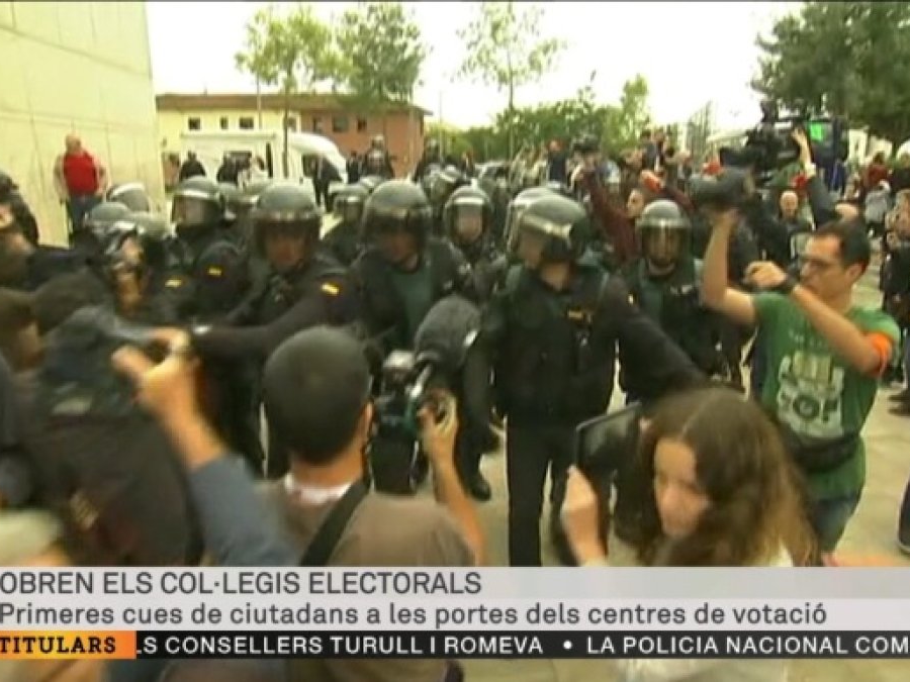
In this picture, how far from the camera is the black backpack near (x=106, y=459)?
Answer:
Looks like 2.09 m.
How much does the black backpack near (x=106, y=459) measure along its longest side?
Answer:
0.45 m end to end.
